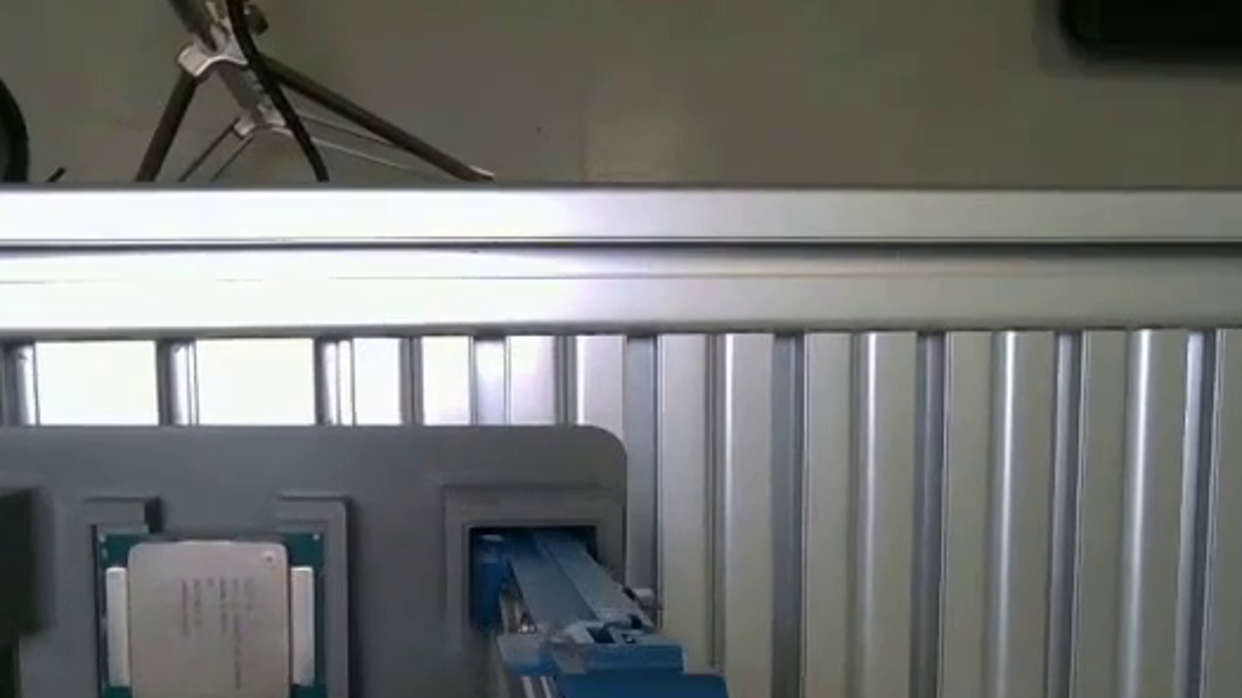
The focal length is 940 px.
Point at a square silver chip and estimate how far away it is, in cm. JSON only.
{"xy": [207, 602], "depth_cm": 22.4}
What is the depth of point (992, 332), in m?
0.267
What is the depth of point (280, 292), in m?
0.245
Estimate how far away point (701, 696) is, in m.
0.121
